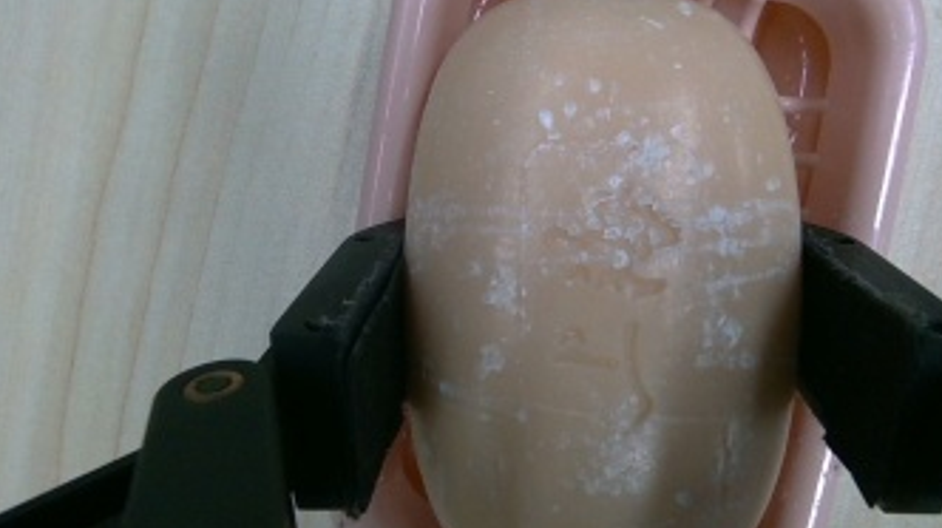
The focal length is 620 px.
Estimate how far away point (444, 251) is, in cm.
7.7
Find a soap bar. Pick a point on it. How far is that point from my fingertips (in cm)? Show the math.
Where the fingertips would meet: at (594, 265), depth ≈ 11.4 cm
Soap bar: at (602, 268), depth ≈ 7.3 cm
Forward = object depth − fingertip depth = 7.3 − 11.4 = -4.1 cm
Right of the fingertips ≈ -0.2 cm
Down from the fingertips ≈ -0.2 cm
Straight-line distance = √(forward² + right² + down²) = √((-4.1)² + (-0.2)² + (-0.2)²) = 4.1 cm
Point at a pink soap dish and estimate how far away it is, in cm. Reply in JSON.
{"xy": [878, 41], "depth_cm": 9.4}
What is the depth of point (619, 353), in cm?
7.3
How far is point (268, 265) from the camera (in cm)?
13.5
